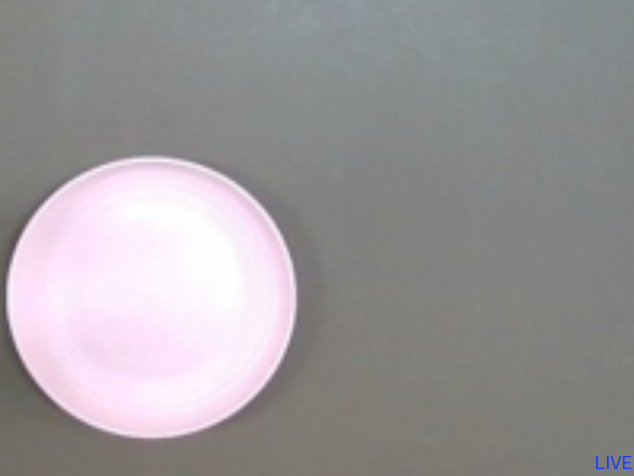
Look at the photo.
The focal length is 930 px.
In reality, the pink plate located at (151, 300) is 19.9 centimetres wide.
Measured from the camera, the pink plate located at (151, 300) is 65.2 centimetres away.
